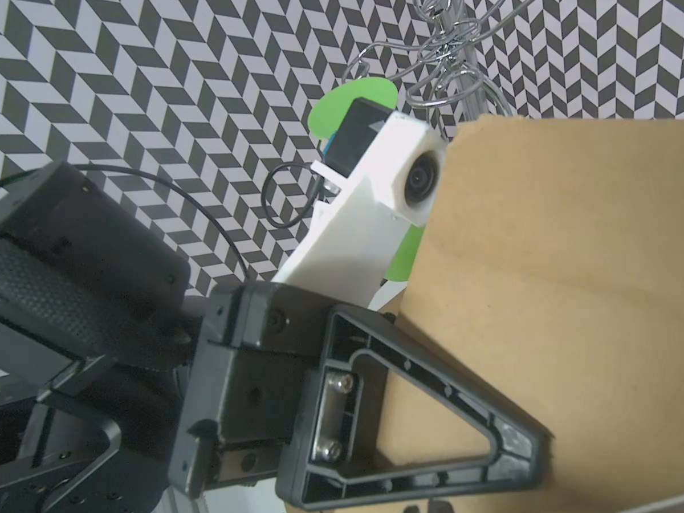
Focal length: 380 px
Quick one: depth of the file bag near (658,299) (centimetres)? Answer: Roughly 8.3 cm from the viewpoint.
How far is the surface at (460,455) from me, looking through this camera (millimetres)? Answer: 108 mm, roughly.
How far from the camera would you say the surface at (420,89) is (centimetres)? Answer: Roughly 62.7 cm.
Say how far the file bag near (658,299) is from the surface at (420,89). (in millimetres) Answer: The distance is about 604 mm.
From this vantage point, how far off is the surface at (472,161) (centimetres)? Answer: 12.7 cm, roughly.
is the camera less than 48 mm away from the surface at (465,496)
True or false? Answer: False.
